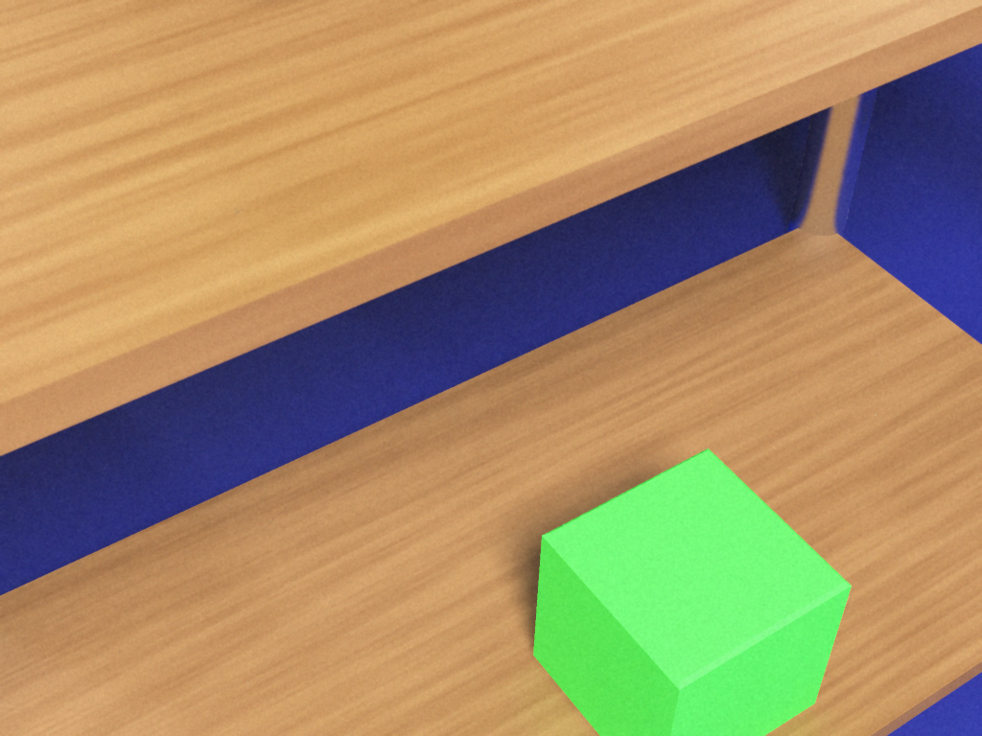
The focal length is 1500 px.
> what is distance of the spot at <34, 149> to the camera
168 mm
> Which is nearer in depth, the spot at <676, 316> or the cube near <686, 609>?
the cube near <686, 609>
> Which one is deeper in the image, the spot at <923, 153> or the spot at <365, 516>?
the spot at <923, 153>
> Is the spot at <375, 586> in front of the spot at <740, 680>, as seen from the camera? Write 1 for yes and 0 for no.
0
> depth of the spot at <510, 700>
362 mm
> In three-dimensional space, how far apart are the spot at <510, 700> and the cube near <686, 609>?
61 mm
